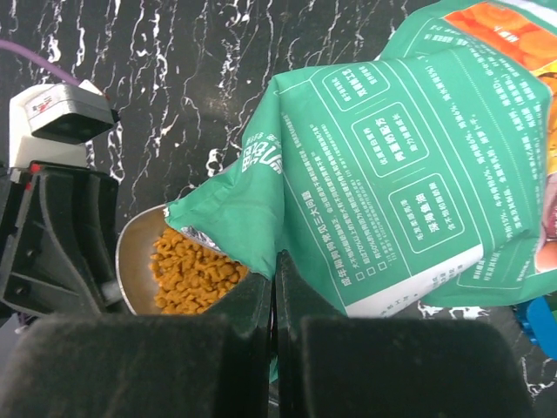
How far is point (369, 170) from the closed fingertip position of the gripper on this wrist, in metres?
0.07

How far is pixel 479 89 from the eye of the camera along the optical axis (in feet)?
0.57

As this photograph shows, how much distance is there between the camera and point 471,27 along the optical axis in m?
0.20

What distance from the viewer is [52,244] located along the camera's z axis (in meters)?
0.24

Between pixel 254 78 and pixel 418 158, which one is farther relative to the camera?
pixel 254 78

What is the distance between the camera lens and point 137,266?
236mm

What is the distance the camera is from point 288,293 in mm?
94

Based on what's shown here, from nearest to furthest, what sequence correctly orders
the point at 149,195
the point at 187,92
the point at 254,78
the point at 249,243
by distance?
1. the point at 249,243
2. the point at 254,78
3. the point at 187,92
4. the point at 149,195

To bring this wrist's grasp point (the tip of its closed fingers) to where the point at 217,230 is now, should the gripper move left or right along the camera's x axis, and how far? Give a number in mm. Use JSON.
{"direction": "left", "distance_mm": 23}

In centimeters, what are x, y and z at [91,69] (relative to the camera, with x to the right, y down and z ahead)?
(-26.7, -20.4, 48.2)

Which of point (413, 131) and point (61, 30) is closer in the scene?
point (413, 131)

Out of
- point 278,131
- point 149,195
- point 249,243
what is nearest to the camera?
point 249,243

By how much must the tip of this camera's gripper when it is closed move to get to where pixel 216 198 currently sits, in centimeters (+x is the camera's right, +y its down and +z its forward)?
(-2.7, -2.6, 0.8)

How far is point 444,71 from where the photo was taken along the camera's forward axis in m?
0.18

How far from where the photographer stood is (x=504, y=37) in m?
0.19

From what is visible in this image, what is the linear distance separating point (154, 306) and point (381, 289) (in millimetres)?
154

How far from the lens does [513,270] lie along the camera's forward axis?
18.6 cm

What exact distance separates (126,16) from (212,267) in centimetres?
41.6

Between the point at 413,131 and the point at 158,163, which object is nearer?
the point at 413,131

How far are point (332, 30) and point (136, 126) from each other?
0.935 feet

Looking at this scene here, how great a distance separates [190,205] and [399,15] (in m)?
0.32

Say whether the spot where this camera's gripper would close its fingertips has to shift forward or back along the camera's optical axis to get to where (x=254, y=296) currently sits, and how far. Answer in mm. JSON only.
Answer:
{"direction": "back", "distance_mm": 57}

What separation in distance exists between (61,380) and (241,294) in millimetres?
66

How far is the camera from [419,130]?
17.2 cm

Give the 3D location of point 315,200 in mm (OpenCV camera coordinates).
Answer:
(18, -6, 167)

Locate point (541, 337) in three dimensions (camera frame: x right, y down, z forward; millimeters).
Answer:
(239, 114, 307)
